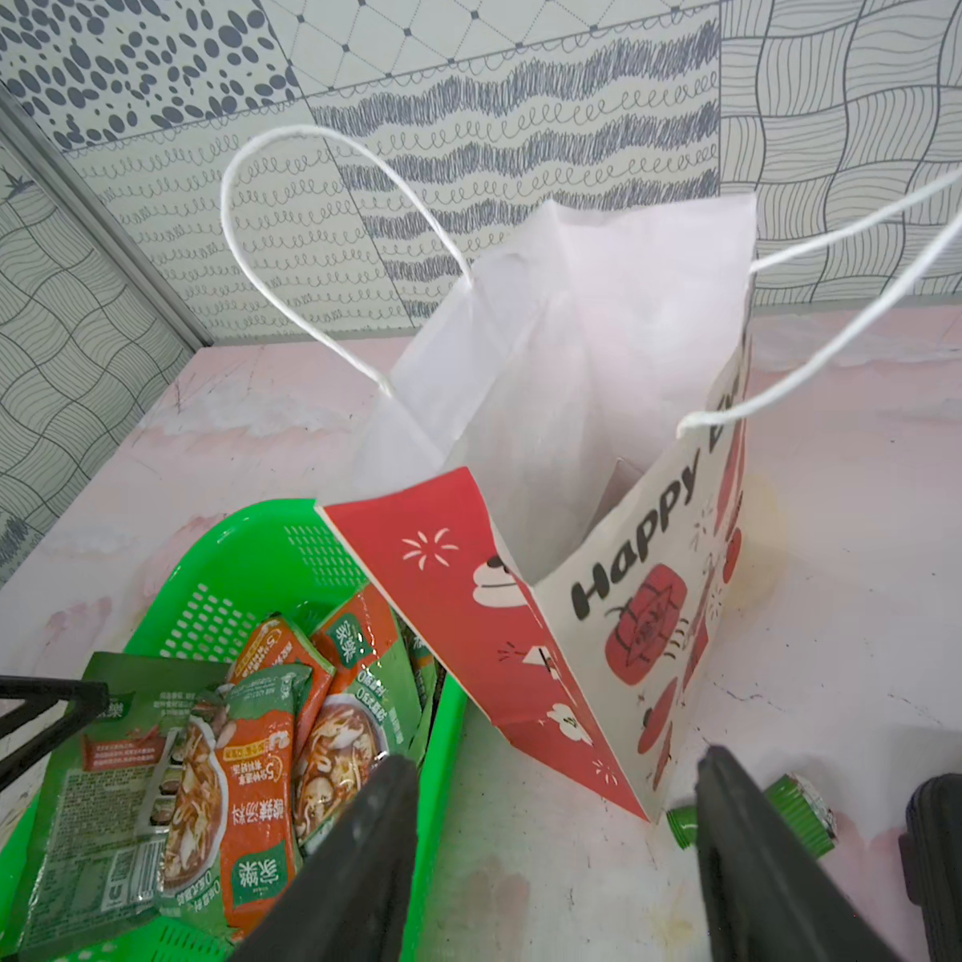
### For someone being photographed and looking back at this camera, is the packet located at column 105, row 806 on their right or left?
right

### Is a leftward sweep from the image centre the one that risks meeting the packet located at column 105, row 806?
yes

